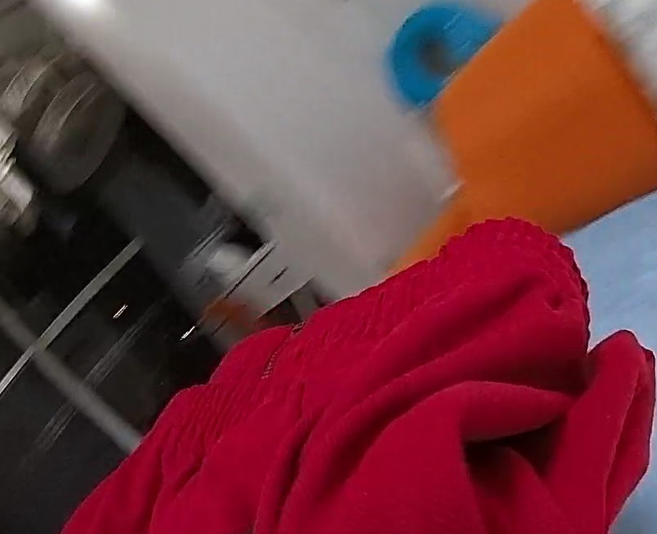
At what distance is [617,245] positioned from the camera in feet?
2.32

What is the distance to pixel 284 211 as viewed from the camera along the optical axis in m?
1.31

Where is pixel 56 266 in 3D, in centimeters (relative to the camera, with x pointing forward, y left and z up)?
(235.3, 140.4, 6.8)

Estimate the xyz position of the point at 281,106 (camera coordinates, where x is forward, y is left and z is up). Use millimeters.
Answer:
(1248, 125, 412)

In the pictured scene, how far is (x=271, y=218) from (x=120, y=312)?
4.829 feet

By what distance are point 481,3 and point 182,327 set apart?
211.0cm

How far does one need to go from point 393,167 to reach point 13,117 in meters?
1.68

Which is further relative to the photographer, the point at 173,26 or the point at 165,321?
the point at 165,321

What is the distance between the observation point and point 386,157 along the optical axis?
1307 mm

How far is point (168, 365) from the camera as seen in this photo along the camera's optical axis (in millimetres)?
2502

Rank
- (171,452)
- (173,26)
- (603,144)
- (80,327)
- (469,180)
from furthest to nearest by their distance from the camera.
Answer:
(80,327) → (173,26) → (469,180) → (603,144) → (171,452)

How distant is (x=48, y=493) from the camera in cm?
203.6

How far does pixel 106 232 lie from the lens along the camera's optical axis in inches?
98.10

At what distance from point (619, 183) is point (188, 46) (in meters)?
1.06

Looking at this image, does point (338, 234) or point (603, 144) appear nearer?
point (603, 144)

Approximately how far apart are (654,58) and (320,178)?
0.85 metres

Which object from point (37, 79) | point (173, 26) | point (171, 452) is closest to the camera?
point (171, 452)

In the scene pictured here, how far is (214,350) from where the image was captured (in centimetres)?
261.8

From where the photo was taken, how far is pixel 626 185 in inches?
28.34

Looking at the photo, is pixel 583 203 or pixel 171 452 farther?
pixel 583 203

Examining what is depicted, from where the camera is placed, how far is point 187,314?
8.551 ft

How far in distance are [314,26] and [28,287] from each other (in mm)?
1906

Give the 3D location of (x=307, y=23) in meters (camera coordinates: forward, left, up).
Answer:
(1.300, 0.074, 0.685)
